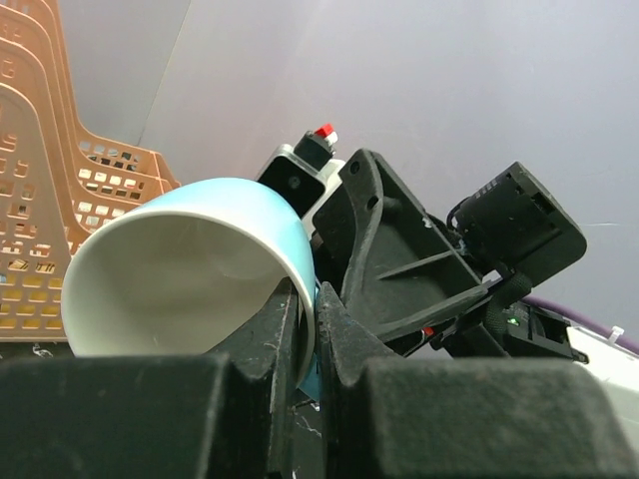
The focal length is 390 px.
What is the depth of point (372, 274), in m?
0.163
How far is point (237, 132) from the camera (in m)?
0.692
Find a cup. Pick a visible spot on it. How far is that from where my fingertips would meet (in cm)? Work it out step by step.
Where the fingertips would meet: pixel (307, 292), depth ≈ 14.9 cm
Cup: pixel (181, 269), depth ≈ 18.0 cm
Ahead = object depth - fingertip depth = 18.0 - 14.9 = 3.1 cm
Right of the fingertips ≈ -5.8 cm
Down from the fingertips ≈ -0.6 cm
Distance = √(ahead² + right² + down²) = √(3.1² + (-5.8)² + (-0.6)²) = 6.6 cm
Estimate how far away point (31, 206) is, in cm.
31.7
